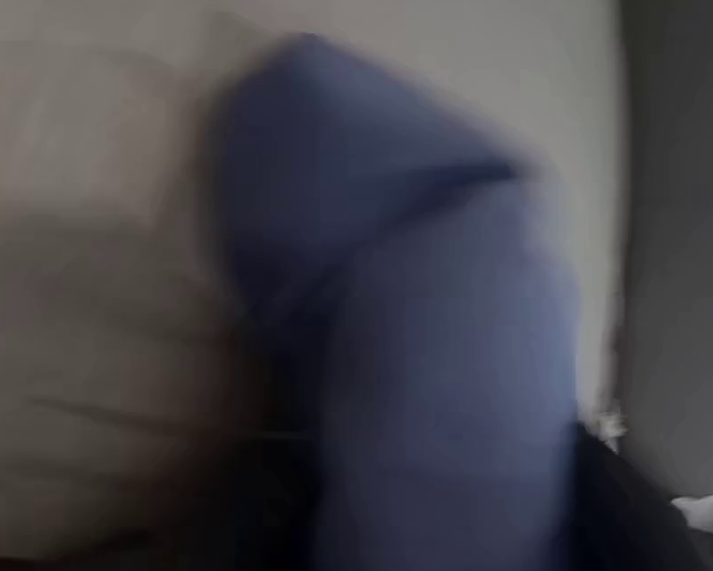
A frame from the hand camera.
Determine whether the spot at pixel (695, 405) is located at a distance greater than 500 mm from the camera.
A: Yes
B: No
A: Yes
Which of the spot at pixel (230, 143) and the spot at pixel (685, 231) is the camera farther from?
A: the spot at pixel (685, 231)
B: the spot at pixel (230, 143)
A: the spot at pixel (685, 231)
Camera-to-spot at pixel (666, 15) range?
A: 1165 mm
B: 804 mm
A: 1165 mm
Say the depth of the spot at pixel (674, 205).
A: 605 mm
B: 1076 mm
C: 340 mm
B: 1076 mm
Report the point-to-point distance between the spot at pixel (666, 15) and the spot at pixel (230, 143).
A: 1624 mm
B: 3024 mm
A: 1624 mm
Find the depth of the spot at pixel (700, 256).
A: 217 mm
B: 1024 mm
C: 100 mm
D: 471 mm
B: 1024 mm
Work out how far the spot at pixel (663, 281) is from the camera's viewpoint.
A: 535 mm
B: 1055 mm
B: 1055 mm
